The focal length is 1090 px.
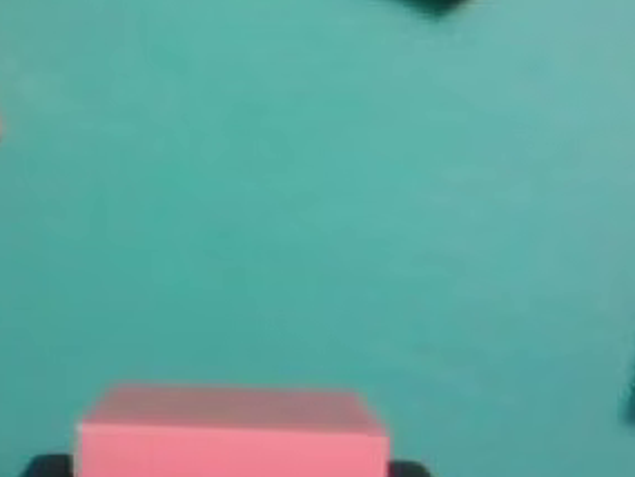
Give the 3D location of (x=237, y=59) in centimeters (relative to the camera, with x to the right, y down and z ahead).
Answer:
(-1.7, -3.7, 22.6)

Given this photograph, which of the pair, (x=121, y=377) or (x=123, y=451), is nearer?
(x=123, y=451)

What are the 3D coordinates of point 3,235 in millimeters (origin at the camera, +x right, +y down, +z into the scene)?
(-65, -1, 222)

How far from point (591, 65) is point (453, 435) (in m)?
0.084

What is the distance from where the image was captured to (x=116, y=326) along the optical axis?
0.745 ft

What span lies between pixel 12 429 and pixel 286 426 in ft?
0.435

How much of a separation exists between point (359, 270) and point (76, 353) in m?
0.062

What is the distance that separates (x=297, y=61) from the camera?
0.747 ft

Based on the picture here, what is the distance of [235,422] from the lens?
111 millimetres

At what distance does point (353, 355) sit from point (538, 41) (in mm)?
77

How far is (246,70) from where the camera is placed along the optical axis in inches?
8.92

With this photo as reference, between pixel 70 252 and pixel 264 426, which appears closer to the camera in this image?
pixel 264 426

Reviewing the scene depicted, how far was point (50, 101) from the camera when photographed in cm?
22.2

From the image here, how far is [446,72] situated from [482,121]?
1.3 centimetres

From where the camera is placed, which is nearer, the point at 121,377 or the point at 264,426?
the point at 264,426

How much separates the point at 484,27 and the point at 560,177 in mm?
35

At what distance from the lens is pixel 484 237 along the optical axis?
9.28 inches

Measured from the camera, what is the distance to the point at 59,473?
0.110 meters

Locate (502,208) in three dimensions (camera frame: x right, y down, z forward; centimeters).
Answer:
(3.9, -0.6, 23.6)

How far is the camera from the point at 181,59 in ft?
0.737

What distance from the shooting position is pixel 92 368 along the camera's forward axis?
227mm
